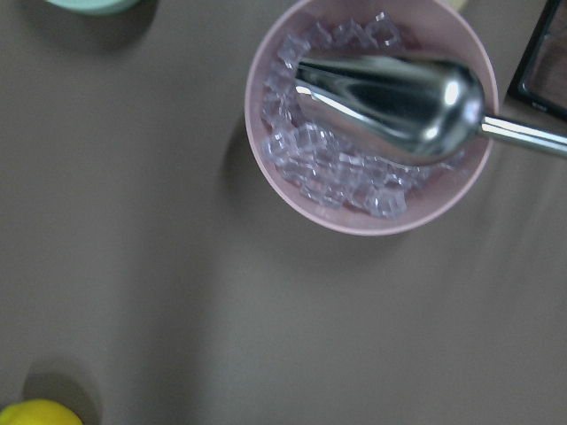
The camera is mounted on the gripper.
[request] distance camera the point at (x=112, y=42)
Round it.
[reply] I'd say 40 centimeters.
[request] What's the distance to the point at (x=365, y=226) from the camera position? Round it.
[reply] Roughly 37 centimeters from the viewpoint.
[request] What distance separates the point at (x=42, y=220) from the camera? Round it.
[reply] It's roughly 40 centimeters from the lens.
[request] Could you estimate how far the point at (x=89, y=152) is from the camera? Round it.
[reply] It's about 40 centimeters away.
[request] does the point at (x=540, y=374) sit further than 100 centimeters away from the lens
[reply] no
